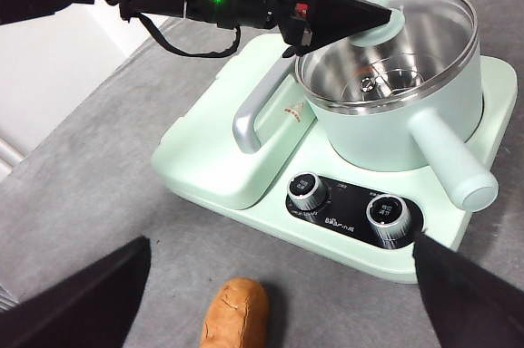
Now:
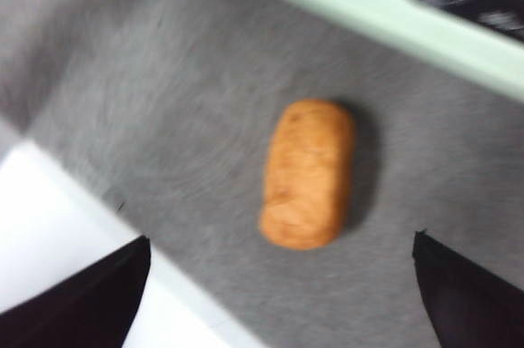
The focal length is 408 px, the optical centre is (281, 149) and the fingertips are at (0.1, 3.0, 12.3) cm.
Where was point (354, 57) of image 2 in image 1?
[274, 254]
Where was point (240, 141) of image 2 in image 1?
[197, 317]
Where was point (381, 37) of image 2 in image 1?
[281, 237]
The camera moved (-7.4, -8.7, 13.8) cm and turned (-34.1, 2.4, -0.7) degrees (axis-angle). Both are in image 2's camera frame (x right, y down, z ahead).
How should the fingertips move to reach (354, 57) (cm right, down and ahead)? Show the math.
In image 1: (274, 254)
Lens distortion: small
Corrected for the turn = (274, 254) rotated by (34.1, -2.4, 0.7) degrees = (256, 3)
Shift in x = 256 − 354 = -98 px
Pixels from centre = 256 − 281 = -25 px
Depth = (focal length × move right − pixels from centre × move ahead) ÷ shift = (408 × (-7.4) − (-25) × 13.8) ÷ (-98) = (-3019.2 − (-345)) ÷ (-98) = -2674.2 ÷ (-98) = 27.3 cm
Right of the camera = (x − centre x) × depth ÷ focal length = (354 − 281) × 27.3 ÷ 408 = 4.9 cm
Down from the camera = (y − centre y) × depth ÷ focal length = (57 − 149) × 27.3 ÷ 408 = -6.2 cm
Offset = (right, down, depth) − fingertips = (4.9, -6.2, 27.3) − (0.1, 3.0, 12.3) = (4.8, -9.2, 15.0) cm
Between the fingers? no
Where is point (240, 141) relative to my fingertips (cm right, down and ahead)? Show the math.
In image 1: (197, 317)
Lens distortion: small
Corrected for the turn = (197, 317) rotated by (34.1, -2.4, 0.7) degrees = (183, 64)
Shift in y = 64 − 141 = -77 px
Pixels from centre = 64 − 149 = -85 px
Depth = (focal length × move down − pixels from centre × move ahead) ÷ shift = (408 × (-8.7) − (-85) × 13.8) ÷ (-77) = (-3549.6 − (-1173)) ÷ (-77) = -2376.6 ÷ (-77) = 30.9 cm
Right of the camera = (x − centre x) × depth ÷ focal length = (240 − 281) × 30.9 ÷ 408 = -3.1 cm
Down from the camera = (y − centre y) × depth ÷ focal length = (141 − 149) × 30.9 ÷ 408 = -0.6 cm
Offset = (right, down, depth) − fingertips = (-3.1, -0.6, 30.9) − (0.1, 3.0, 12.3) = (-3.2, -3.6, 18.6) cm
Between the fingers? no
